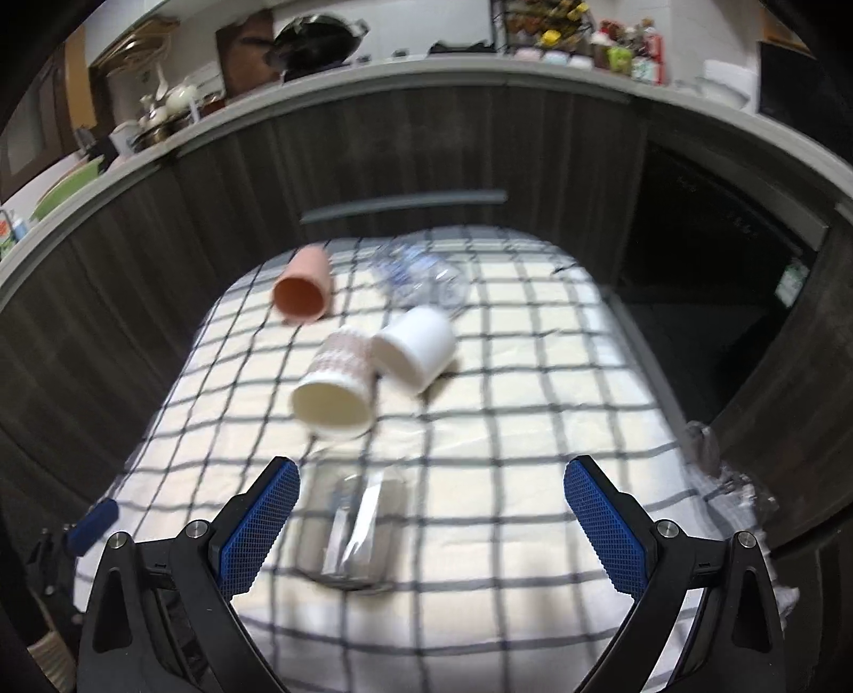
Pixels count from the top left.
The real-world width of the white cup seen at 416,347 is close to 8 cm.
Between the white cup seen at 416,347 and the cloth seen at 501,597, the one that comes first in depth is the cloth.
